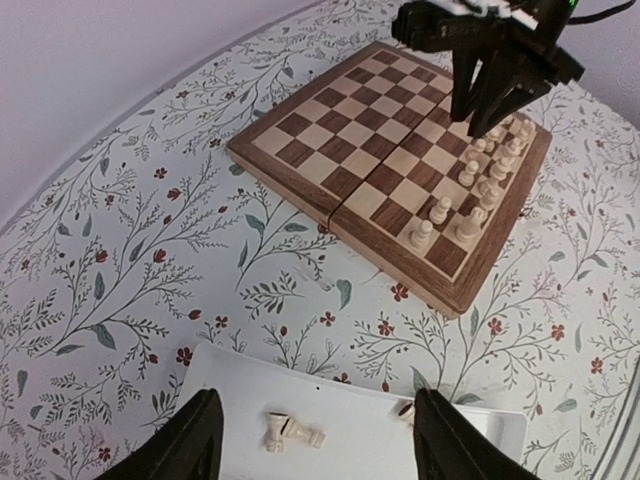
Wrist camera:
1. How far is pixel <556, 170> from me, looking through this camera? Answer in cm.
35.9
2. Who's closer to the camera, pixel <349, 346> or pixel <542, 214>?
pixel <349, 346>
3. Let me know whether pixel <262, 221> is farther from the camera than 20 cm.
yes
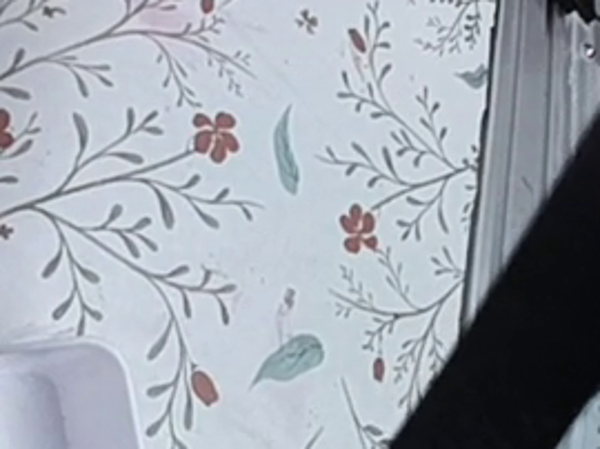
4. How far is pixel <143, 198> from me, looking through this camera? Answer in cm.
21.3
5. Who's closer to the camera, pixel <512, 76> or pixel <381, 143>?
pixel <381, 143>
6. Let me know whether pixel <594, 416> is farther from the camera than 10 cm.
yes
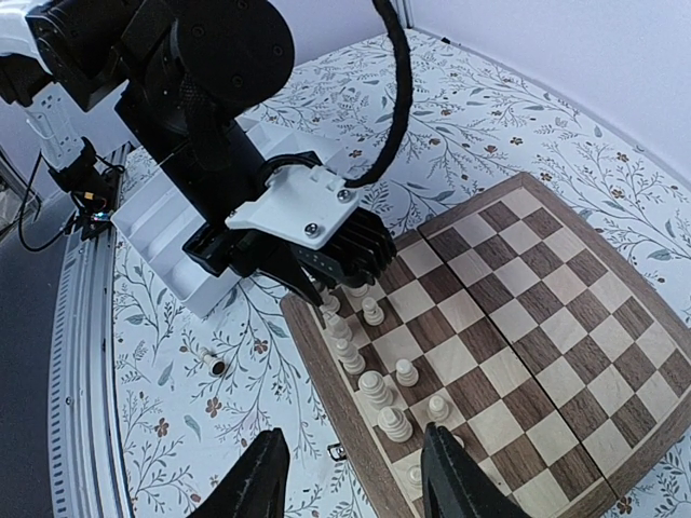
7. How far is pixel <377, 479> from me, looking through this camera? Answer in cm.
21.9
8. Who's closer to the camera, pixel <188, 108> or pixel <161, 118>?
pixel <188, 108>
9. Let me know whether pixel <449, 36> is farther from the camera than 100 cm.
no
